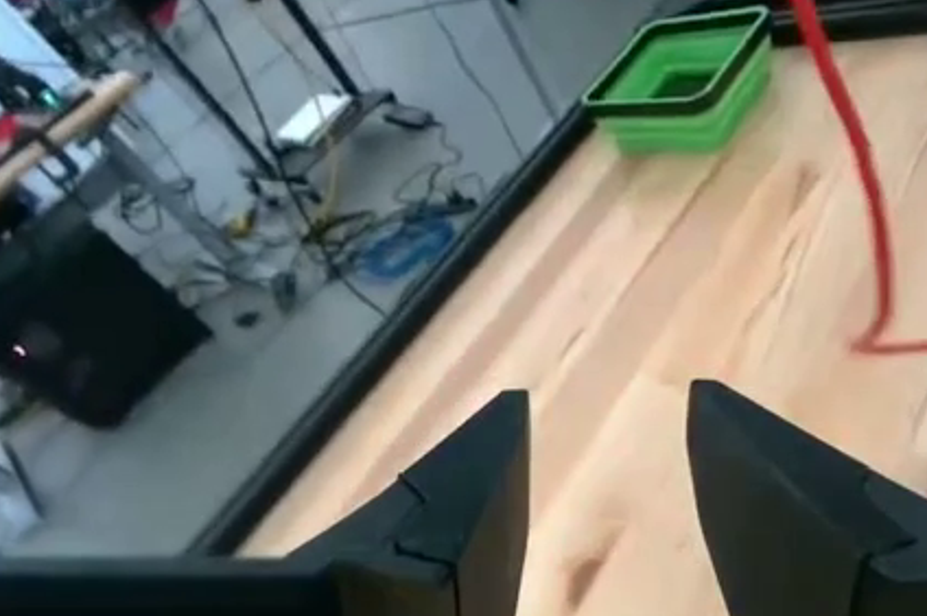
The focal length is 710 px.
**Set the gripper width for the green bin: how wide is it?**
128 millimetres.

